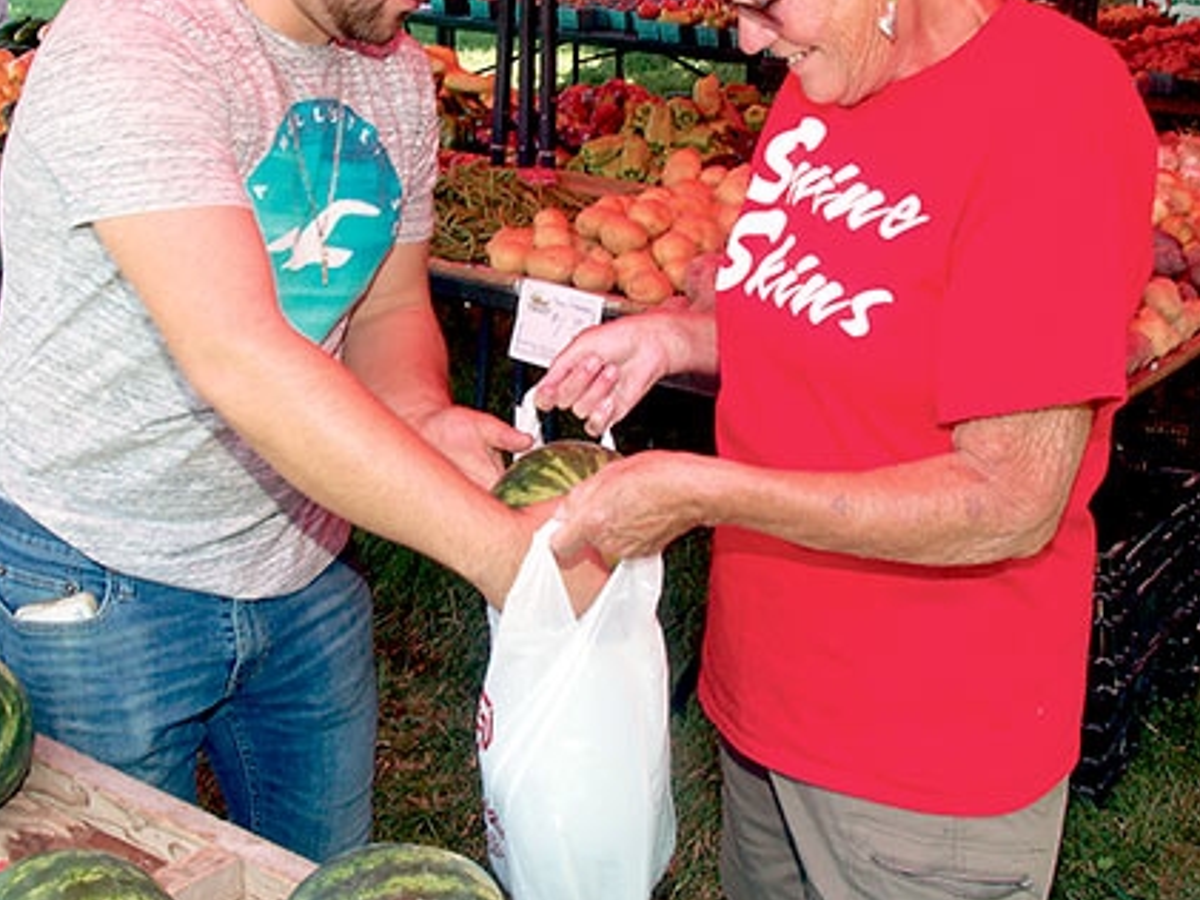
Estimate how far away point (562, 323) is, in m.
4.105
